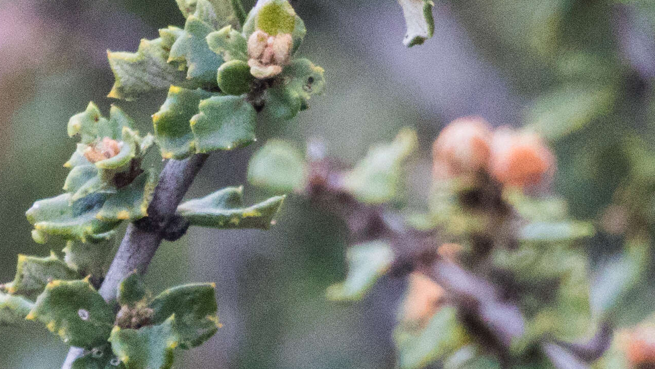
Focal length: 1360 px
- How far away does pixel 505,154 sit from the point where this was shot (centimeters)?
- 14.1 centimetres
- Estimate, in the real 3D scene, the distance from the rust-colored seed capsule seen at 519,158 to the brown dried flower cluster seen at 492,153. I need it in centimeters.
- 0.3 centimetres
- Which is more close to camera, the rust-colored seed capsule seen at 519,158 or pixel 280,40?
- pixel 280,40
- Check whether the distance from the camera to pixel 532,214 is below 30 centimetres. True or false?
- true
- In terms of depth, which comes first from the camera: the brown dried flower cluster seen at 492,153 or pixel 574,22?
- the brown dried flower cluster seen at 492,153
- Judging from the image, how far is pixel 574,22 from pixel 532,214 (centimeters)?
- 3.9 centimetres
